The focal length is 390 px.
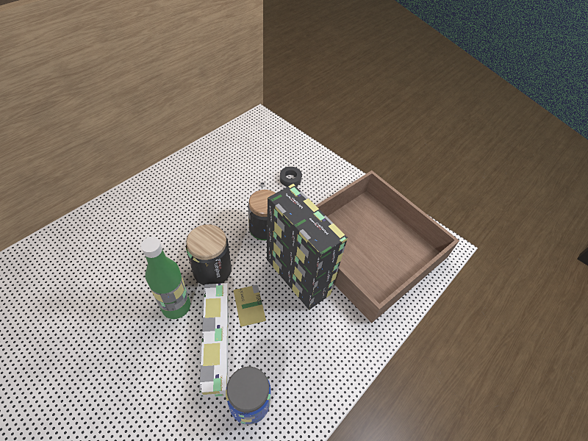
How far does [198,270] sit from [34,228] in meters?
0.424

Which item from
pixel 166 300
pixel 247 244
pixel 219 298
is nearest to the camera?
pixel 166 300

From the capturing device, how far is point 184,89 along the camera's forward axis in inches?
38.70

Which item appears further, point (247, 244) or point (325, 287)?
point (247, 244)

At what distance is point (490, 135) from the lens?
2482mm

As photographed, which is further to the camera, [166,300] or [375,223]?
[375,223]

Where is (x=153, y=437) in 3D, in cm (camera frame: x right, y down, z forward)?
(-24.2, 37.3, 66.9)

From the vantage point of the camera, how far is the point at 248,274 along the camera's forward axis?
87.1 cm

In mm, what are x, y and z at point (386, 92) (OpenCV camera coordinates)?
(643, -887, 2698)

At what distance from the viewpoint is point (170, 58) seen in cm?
90.2

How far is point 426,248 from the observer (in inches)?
37.07

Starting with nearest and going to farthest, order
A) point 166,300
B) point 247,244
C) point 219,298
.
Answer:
point 166,300 < point 219,298 < point 247,244

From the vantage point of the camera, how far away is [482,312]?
1.729 meters

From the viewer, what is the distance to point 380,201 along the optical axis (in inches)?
40.09

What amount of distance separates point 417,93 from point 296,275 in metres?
2.321

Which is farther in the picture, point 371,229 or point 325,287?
point 371,229

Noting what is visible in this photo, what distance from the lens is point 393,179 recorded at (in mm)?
2192

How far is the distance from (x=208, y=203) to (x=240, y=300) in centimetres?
28.1

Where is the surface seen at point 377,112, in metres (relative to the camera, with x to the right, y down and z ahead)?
(0.546, -0.705, 2.551)

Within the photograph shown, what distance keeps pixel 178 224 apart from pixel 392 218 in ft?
1.743

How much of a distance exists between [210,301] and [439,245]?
0.542m

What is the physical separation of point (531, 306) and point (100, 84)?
6.160ft

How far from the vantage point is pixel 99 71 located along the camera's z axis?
0.795 m
